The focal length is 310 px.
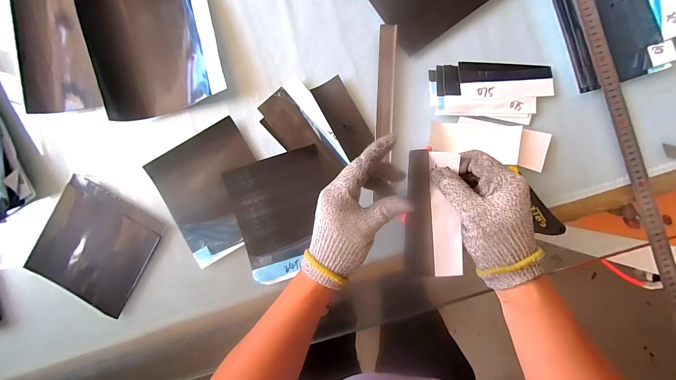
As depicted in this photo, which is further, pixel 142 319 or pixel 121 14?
pixel 142 319

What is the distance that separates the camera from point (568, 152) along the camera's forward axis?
1.533 feet

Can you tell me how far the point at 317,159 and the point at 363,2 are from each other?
261 mm

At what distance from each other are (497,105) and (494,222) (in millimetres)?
273

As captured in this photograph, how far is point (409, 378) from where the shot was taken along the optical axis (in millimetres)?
450

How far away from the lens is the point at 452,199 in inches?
11.48

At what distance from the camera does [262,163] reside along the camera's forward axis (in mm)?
491

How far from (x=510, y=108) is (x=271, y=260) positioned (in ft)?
1.433

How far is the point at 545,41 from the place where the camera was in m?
0.465

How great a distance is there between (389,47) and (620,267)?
824 millimetres

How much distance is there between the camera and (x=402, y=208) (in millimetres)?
300

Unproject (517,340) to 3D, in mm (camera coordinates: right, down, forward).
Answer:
(180, 151, 307)

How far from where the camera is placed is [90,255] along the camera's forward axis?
499 millimetres

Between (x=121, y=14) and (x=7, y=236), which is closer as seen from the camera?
(x=121, y=14)

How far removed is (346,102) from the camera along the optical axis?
481mm

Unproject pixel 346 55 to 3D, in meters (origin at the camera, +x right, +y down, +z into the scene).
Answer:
(0.014, -0.219, 0.498)

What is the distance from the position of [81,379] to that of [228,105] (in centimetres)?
50.6

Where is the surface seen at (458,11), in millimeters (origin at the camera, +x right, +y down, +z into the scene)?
(190, -280, 480)

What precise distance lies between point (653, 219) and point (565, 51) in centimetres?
28.7

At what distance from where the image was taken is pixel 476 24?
1.579ft
